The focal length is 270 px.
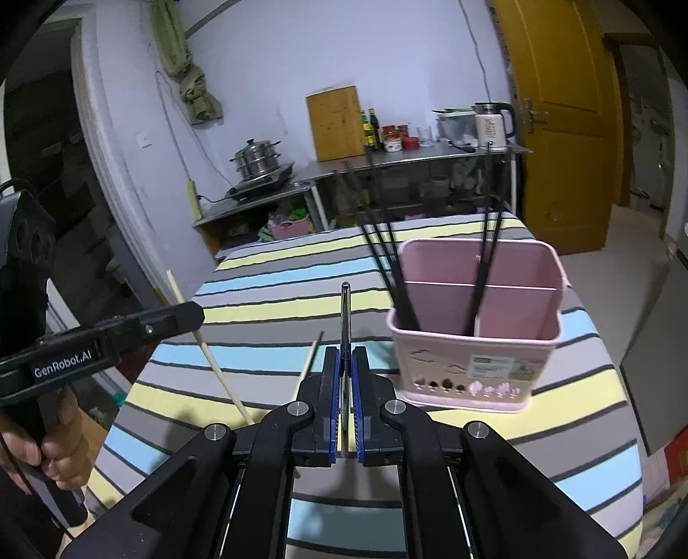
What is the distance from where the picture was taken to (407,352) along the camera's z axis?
0.217 m

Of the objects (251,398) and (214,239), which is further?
(214,239)

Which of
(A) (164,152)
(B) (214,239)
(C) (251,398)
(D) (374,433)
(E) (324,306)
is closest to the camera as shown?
(D) (374,433)

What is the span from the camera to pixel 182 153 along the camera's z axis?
48.58 inches

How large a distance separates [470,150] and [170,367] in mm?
1357

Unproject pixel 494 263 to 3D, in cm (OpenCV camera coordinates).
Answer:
(14.5, -1.7, 22.8)

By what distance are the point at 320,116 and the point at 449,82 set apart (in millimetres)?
815

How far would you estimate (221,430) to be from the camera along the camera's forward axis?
0.203ft

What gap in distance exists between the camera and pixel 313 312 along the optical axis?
41.8cm

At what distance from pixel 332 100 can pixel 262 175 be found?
2.005 ft

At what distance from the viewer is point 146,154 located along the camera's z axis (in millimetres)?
983

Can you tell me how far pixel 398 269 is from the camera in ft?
0.709

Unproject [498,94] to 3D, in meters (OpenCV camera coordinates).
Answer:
(0.949, -1.146, 1.141)

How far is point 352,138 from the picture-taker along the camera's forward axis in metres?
1.395

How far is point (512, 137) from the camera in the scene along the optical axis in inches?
41.63

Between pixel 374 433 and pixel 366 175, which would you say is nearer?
pixel 374 433

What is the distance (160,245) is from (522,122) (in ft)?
6.432

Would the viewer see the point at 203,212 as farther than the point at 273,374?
Yes

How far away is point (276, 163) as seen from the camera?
1354 millimetres

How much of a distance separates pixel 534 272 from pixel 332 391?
230 millimetres

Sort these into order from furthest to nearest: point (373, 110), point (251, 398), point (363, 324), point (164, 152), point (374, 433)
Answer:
point (373, 110), point (164, 152), point (363, 324), point (251, 398), point (374, 433)

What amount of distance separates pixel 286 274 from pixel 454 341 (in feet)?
1.344

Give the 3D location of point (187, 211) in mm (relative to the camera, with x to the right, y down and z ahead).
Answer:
(-884, -392, 1297)
